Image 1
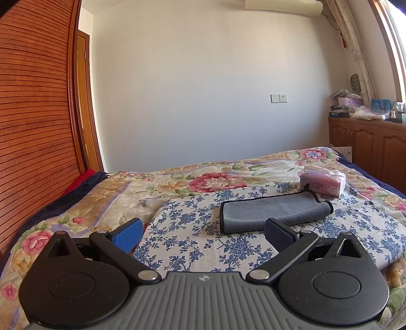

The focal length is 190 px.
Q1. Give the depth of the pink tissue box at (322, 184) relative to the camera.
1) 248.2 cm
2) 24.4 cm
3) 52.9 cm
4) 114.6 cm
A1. 3) 52.9 cm

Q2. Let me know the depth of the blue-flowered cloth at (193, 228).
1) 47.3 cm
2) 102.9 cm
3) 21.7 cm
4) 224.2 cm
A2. 1) 47.3 cm

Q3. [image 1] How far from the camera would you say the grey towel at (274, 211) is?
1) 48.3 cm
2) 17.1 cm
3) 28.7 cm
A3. 1) 48.3 cm

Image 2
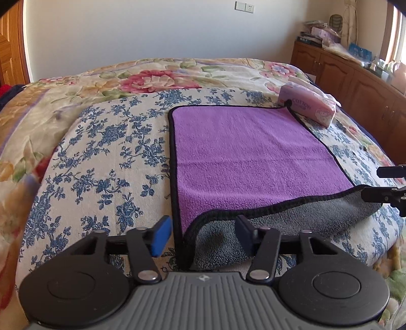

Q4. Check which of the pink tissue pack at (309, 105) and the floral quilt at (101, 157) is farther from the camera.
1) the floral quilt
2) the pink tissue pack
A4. 2) the pink tissue pack

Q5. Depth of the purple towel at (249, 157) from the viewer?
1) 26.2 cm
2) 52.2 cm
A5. 1) 26.2 cm

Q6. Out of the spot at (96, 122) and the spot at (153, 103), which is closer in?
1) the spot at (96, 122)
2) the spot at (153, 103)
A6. 1) the spot at (96, 122)

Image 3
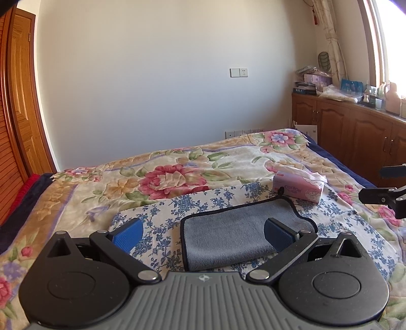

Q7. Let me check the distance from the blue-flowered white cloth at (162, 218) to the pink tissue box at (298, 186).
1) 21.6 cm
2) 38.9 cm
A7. 2) 38.9 cm

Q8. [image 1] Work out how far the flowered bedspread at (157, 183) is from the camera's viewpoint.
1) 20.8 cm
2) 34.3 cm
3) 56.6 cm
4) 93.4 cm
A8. 4) 93.4 cm

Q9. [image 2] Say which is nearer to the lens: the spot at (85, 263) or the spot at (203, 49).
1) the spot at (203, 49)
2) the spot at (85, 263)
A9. 2) the spot at (85, 263)

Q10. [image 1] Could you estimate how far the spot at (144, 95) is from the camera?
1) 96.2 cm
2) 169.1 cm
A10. 2) 169.1 cm

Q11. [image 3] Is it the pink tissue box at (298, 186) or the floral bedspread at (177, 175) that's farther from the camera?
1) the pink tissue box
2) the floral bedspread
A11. 2) the floral bedspread

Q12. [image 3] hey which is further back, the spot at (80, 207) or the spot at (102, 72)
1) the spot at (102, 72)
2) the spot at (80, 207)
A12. 1) the spot at (102, 72)

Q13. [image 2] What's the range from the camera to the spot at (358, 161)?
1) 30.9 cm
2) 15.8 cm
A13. 1) 30.9 cm

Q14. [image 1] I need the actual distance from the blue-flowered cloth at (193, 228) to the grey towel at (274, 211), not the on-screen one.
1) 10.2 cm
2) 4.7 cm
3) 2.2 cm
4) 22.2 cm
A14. 4) 22.2 cm

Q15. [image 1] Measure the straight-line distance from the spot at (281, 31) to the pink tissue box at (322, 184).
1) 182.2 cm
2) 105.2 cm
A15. 1) 182.2 cm

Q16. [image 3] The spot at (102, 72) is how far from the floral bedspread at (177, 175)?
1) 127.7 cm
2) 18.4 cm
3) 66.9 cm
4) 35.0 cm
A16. 1) 127.7 cm

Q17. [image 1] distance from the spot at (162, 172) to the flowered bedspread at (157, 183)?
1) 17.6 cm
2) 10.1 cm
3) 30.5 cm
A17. 1) 17.6 cm

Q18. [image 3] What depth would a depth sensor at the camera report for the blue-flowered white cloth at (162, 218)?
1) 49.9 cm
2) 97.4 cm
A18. 1) 49.9 cm

